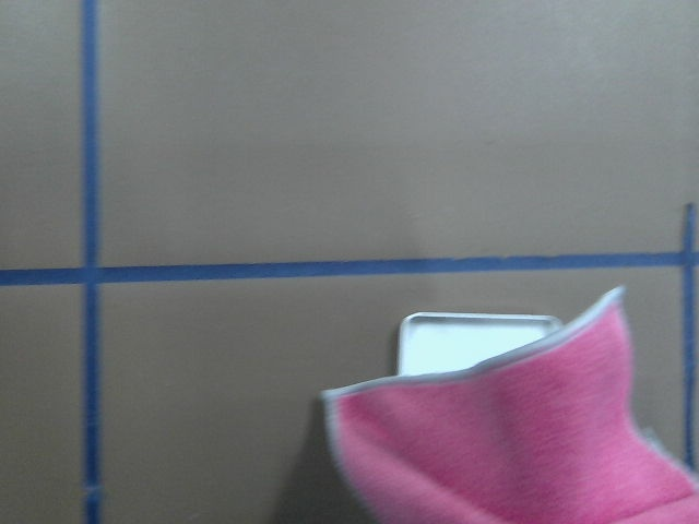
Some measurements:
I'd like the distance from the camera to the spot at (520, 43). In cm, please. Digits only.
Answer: 32
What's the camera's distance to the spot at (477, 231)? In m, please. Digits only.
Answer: 0.32
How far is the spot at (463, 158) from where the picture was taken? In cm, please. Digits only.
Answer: 32
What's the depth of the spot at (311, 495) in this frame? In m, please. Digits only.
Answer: 0.31
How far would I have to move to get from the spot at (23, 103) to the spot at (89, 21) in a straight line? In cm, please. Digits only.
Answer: 6
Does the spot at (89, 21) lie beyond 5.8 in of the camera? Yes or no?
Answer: yes
